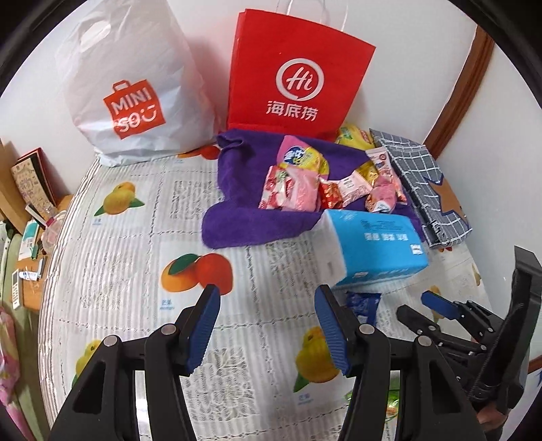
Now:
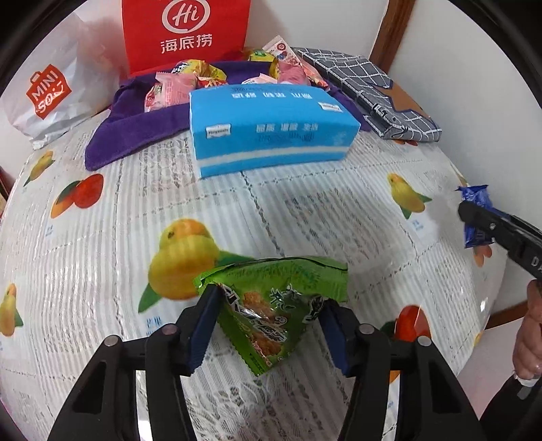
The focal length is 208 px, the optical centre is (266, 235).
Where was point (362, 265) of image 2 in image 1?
hidden
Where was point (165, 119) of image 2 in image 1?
[296, 224]
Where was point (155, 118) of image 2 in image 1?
[288, 221]
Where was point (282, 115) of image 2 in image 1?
[394, 263]
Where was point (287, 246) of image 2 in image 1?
hidden
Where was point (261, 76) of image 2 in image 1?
[355, 174]
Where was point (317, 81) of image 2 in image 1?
[399, 195]
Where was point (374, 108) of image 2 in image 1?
[432, 223]
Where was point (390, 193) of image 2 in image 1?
hidden
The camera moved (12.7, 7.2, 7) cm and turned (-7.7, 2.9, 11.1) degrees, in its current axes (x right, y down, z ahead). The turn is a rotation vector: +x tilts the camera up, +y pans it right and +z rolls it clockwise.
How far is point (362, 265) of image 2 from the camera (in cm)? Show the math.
Same point in image 1: hidden, so can't triangulate
Estimated depth ≈ 14.9 cm
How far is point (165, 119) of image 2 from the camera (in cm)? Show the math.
Same point in image 1: (296, 224)
Lens distortion: too large to triangulate
Estimated depth ≈ 18.1 cm
